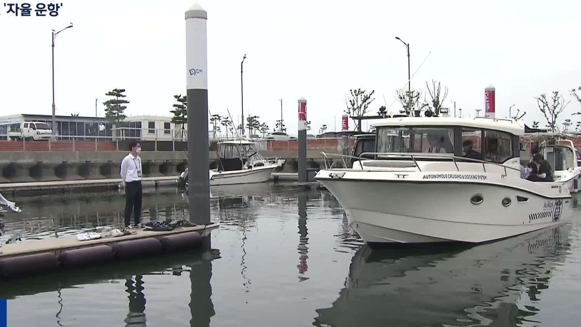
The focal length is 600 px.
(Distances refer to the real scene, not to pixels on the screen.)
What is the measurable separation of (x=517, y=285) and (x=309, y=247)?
187 inches

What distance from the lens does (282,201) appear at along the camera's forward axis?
78.6 ft

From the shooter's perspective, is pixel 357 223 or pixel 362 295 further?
pixel 357 223

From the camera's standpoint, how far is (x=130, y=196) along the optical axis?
1265cm

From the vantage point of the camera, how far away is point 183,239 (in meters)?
12.3

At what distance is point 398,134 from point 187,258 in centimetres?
520

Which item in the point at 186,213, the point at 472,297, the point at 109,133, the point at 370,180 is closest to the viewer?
the point at 472,297

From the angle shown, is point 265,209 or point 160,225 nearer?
point 160,225

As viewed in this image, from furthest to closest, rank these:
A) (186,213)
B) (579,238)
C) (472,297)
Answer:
(186,213)
(579,238)
(472,297)

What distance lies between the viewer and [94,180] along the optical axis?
33.3m

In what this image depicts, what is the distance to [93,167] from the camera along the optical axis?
120 ft

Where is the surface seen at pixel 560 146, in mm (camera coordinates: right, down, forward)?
(11514, -729, 25674)

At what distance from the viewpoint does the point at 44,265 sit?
1016cm

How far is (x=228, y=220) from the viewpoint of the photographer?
59.5ft

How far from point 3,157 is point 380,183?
27.1 meters

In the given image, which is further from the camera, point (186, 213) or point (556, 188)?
point (186, 213)

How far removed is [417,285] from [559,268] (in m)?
2.91

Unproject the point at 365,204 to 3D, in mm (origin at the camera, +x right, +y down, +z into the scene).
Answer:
(1499, 816, 12080)

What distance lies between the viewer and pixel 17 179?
110ft

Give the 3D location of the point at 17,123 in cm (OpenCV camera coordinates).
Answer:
(-2326, -339, 5171)

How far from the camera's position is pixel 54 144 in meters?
36.4

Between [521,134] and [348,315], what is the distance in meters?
8.10

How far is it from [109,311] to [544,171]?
36.0 feet
